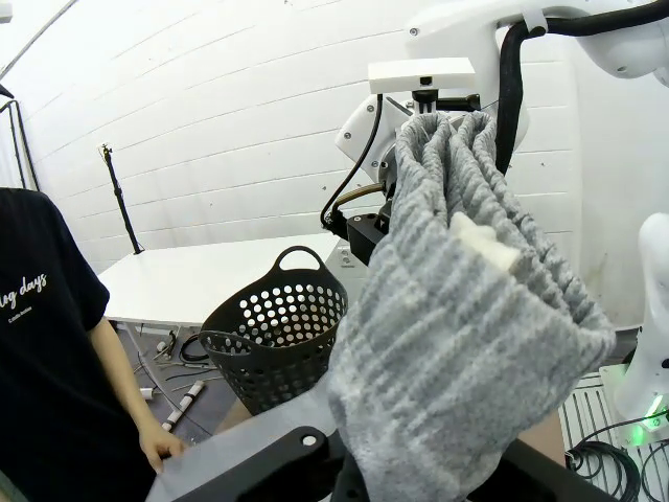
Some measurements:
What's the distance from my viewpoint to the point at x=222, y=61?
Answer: About 173.4 centimetres from the camera.
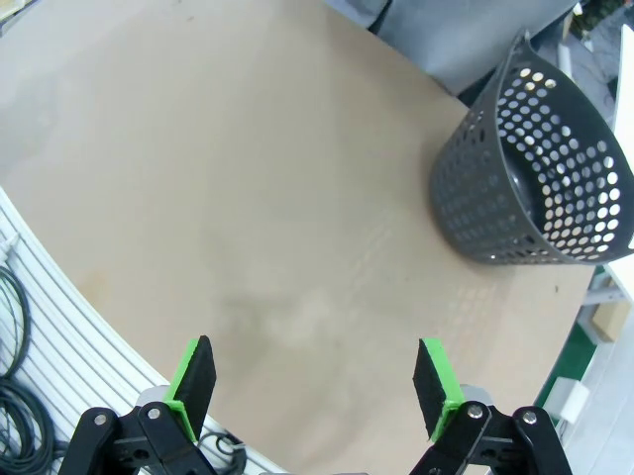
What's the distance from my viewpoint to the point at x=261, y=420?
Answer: About 39.5 centimetres from the camera.
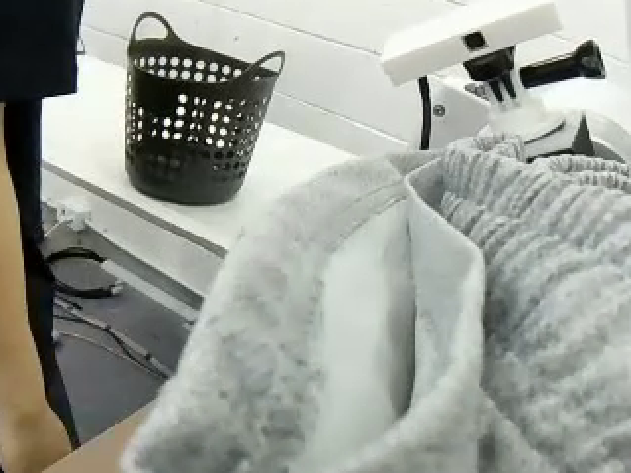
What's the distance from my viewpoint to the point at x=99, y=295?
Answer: About 229.4 centimetres from the camera.
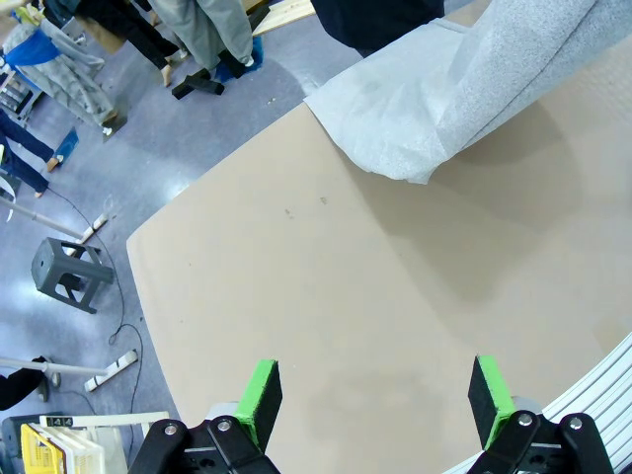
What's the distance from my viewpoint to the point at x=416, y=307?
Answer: About 42.9 centimetres from the camera.
